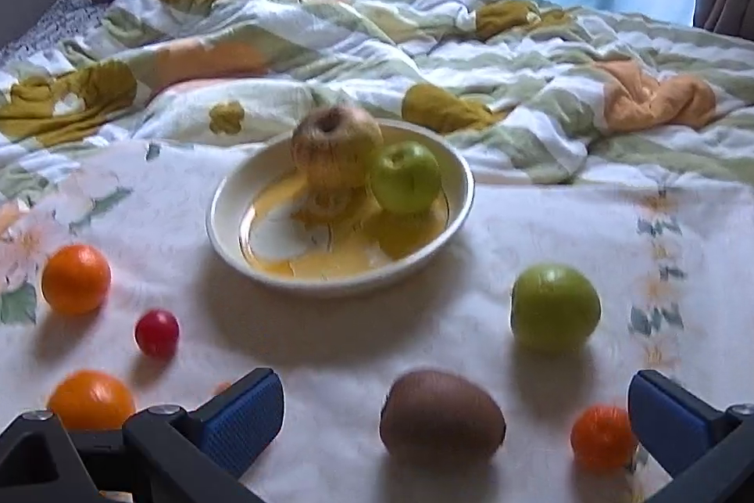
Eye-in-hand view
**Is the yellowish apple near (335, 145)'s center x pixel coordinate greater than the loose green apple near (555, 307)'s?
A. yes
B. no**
B.

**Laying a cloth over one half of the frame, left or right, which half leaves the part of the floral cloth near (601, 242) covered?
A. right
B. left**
A.

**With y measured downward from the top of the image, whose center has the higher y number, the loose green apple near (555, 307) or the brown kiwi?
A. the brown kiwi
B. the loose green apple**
A.

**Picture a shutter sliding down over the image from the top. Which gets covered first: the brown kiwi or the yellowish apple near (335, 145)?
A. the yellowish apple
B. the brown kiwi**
A.

